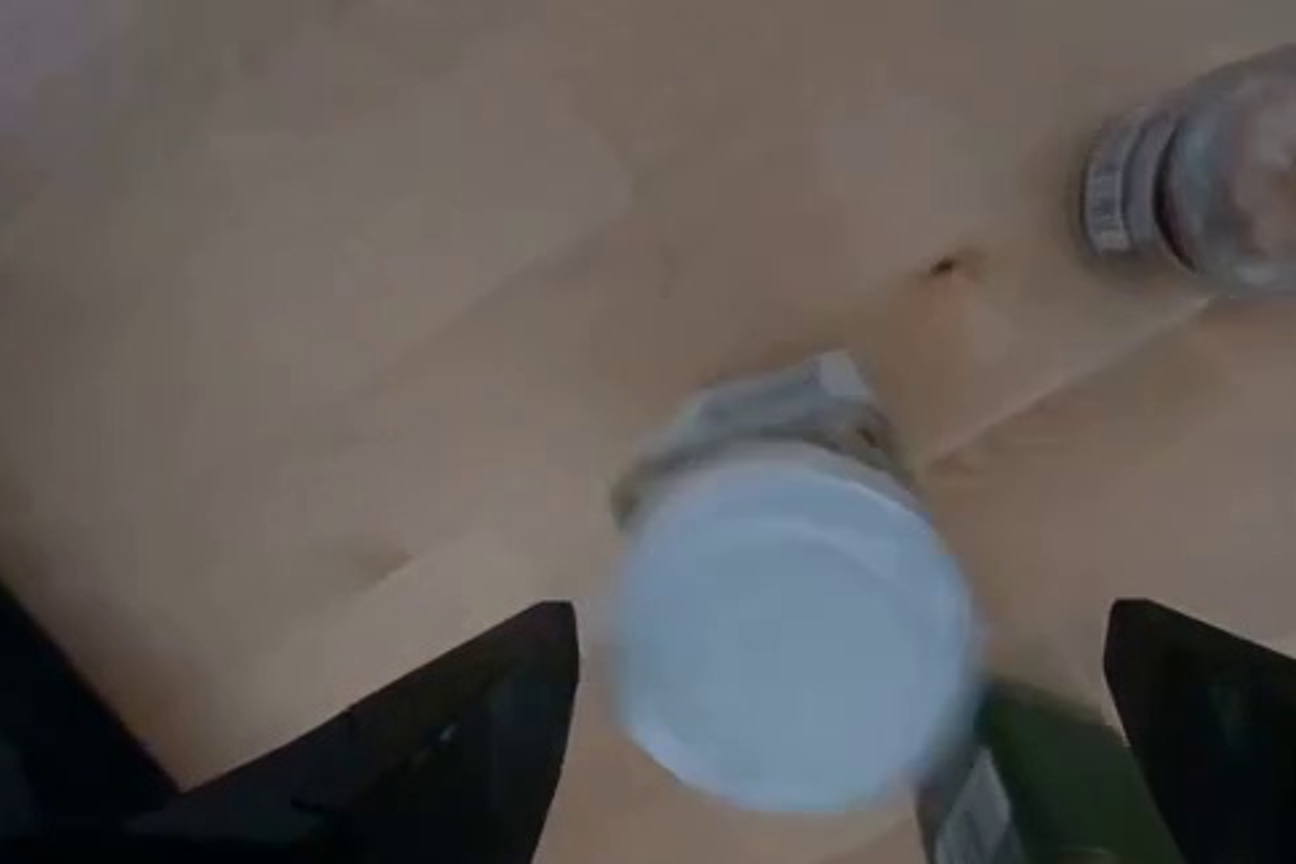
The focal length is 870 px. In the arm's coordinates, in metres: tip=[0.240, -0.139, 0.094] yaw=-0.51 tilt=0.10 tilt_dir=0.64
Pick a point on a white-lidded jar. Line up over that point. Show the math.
White-lidded jar: at (788, 620)
Going straight down, the gripper lands at: (845, 638)
Offset right in the picture ~ -0.007 m
Offset up in the picture ~ 0.005 m
Picture right, in the arm's axes = (cos(yaw), sin(yaw)) = (cos(-0.51), sin(-0.51)) = (0.873, -0.488)
Picture up, in the arm's axes = (-sin(yaw), cos(yaw)) = (0.488, 0.873)
Move = offset right * picture right + offset up * picture up = -0.007 * (0.873, -0.488) + 0.005 * (0.488, 0.873) = (-0.004, 0.008) m
Target = tip + move = (0.240, -0.139) + (-0.004, 0.008) = (0.236, -0.131) m
Distance to move = sqrt((-0.004)**2 + 0.008**2) = 0.009 m
Lined up already (within 0.02 m)? 0.009 < 0.02, so yes
